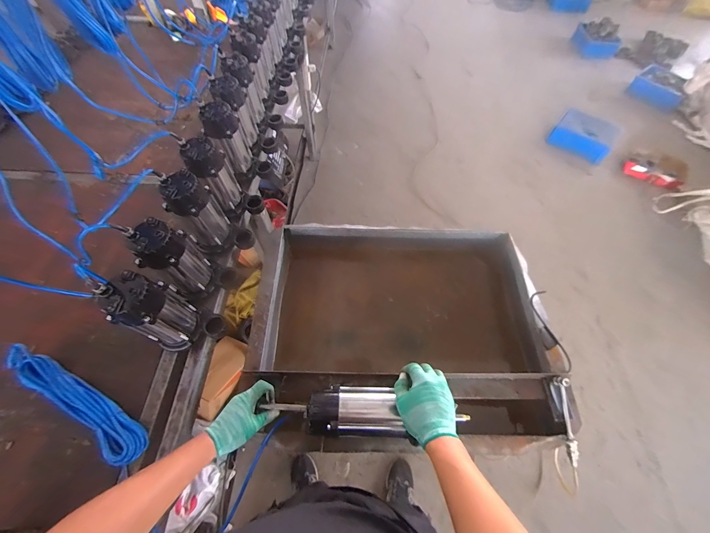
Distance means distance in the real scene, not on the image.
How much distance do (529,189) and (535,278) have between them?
646 millimetres

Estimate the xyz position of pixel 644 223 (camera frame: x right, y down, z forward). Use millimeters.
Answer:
(1756, -260, 1814)

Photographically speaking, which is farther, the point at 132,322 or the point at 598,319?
the point at 598,319

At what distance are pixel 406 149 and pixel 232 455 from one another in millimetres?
2030

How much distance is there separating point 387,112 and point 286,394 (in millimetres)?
2231

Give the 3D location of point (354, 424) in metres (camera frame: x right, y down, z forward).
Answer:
(-0.001, 0.307, 0.581)

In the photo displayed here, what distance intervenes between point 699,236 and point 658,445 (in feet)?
3.820

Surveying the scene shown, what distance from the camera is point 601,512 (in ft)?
3.761

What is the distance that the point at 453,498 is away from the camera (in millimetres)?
394

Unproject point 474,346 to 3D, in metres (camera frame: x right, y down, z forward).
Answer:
(0.361, 0.242, 0.903)

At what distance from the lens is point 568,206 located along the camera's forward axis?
199.1 centimetres

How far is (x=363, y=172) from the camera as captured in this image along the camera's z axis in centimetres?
207.4

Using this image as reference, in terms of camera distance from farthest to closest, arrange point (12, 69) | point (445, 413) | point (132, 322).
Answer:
point (12, 69) → point (132, 322) → point (445, 413)

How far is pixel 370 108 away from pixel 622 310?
6.812 feet

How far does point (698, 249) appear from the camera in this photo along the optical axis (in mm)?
1614

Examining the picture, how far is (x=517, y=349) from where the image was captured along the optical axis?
838 mm

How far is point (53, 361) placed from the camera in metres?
0.671

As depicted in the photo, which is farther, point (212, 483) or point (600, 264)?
point (600, 264)

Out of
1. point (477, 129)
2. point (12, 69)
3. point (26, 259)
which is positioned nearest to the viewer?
point (12, 69)

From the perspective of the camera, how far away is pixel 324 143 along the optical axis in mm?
2165

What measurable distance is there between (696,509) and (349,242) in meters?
1.698

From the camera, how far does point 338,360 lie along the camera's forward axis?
95.8 centimetres
